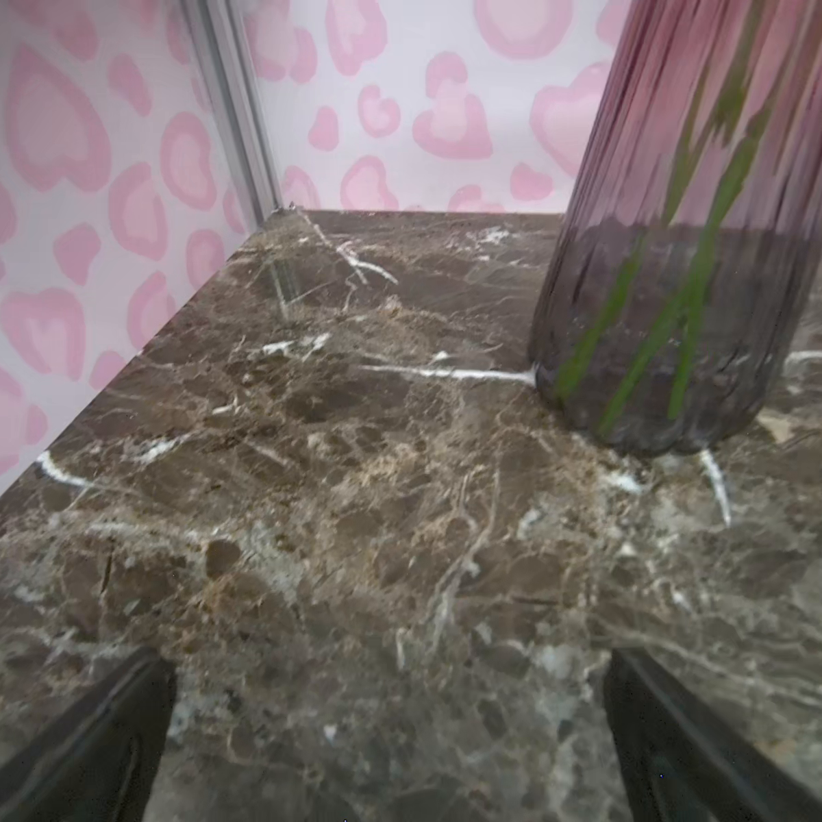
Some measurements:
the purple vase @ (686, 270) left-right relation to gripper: right
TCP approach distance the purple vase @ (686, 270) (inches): 3.8
